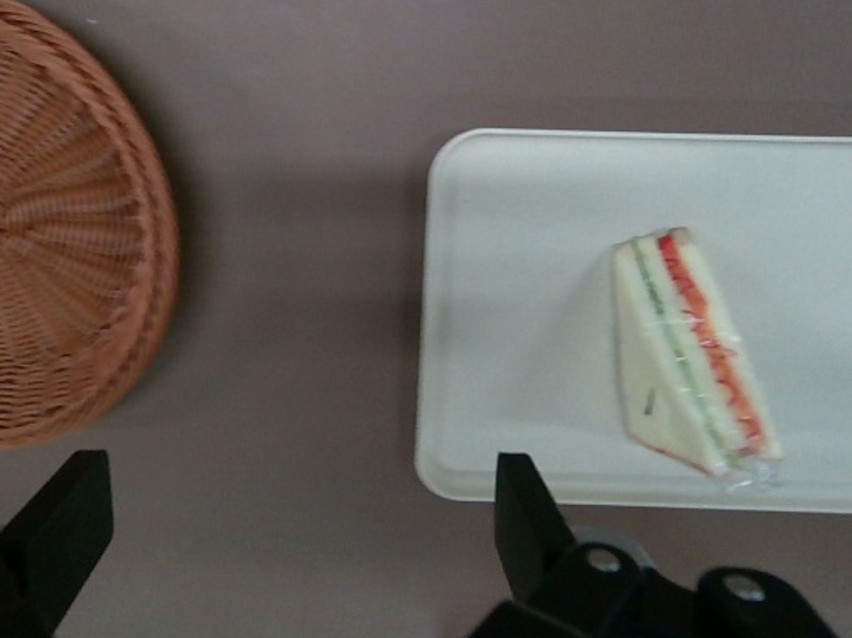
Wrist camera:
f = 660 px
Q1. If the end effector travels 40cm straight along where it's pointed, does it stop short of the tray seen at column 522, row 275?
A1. No

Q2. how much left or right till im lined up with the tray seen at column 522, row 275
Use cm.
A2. 12.3cm to the right

